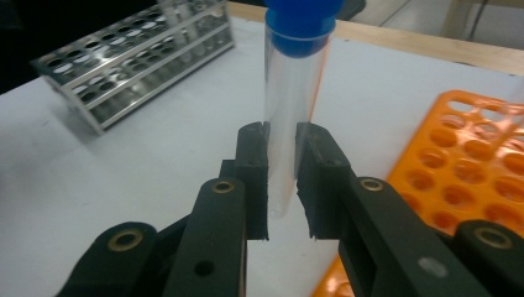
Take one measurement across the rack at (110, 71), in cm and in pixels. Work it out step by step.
Real size ≈ 24.0 cm
Edges: (65, 97), (229, 21)
Apparent size = √((229 − 65)² + (97 − 21)²) = 181 px
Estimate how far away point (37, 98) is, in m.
0.406
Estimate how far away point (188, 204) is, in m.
0.242
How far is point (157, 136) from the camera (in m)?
0.311
